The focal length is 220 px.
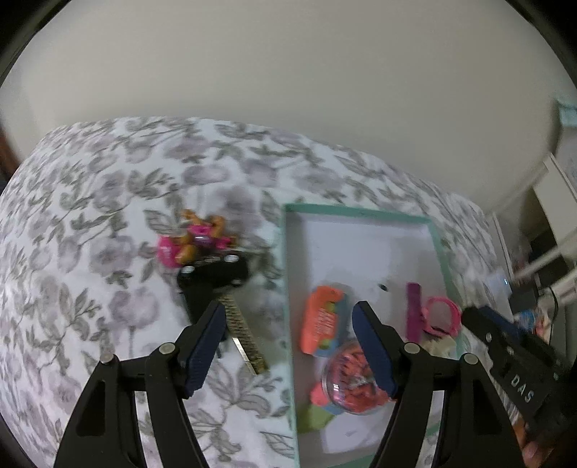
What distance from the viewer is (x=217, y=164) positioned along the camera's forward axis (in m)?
0.289

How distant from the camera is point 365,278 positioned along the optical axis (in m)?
0.248

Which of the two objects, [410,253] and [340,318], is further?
[410,253]

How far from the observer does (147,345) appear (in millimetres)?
173

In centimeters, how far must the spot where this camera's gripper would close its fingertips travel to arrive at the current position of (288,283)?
9.8

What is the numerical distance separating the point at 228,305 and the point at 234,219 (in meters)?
0.106

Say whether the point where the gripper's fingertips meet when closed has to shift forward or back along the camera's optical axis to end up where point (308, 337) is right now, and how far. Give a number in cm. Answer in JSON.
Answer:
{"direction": "forward", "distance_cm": 5.8}

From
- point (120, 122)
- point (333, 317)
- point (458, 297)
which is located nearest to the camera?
point (333, 317)

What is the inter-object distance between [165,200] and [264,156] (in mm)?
157

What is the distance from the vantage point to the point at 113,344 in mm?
162

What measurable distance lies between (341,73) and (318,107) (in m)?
0.076

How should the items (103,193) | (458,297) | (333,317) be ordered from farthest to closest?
(458,297), (103,193), (333,317)

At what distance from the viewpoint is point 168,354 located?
0.214 feet

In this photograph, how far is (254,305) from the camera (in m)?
0.215

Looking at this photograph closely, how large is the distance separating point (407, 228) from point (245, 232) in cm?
23.0

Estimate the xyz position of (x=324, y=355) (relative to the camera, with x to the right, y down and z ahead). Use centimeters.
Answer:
(3.3, 9.9, 18.4)

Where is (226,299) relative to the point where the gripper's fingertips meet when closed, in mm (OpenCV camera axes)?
(-56, 13, 63)

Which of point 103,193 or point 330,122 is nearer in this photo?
point 103,193

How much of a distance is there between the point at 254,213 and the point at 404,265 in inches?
8.13

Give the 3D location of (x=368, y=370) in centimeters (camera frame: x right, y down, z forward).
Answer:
(6.9, 10.5, 16.0)

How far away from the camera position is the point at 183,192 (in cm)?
25.5

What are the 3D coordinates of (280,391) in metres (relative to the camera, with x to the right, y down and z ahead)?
(-0.007, 0.138, 0.180)

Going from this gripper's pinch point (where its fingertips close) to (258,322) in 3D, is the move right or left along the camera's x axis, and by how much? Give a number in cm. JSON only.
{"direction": "left", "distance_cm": 2.9}

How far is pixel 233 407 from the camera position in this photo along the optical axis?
16.4 centimetres

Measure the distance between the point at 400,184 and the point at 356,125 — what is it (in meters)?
0.132

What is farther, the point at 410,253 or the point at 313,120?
the point at 313,120

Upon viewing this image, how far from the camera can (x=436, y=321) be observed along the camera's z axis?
23.8 cm
